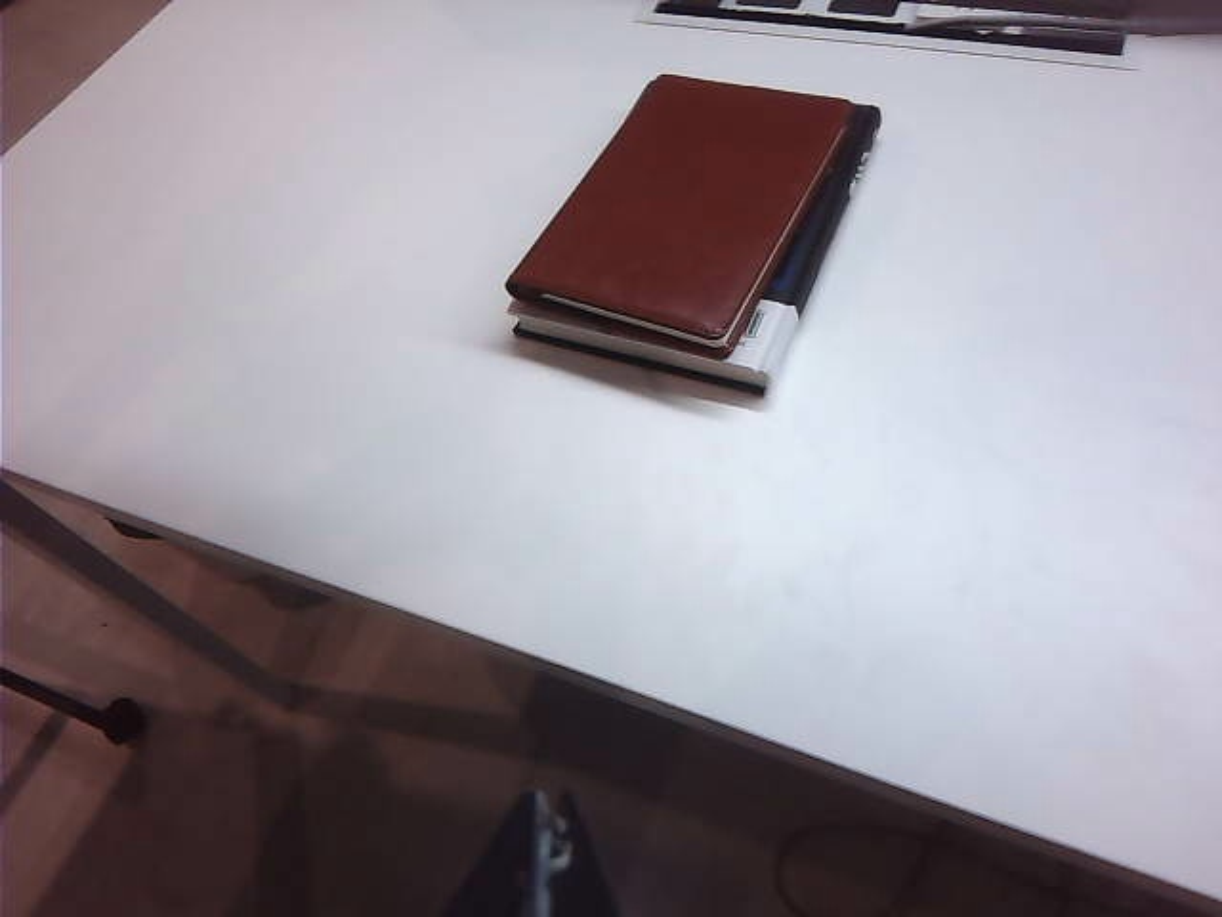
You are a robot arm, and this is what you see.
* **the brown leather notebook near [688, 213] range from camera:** 55cm
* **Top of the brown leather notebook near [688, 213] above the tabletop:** 5cm
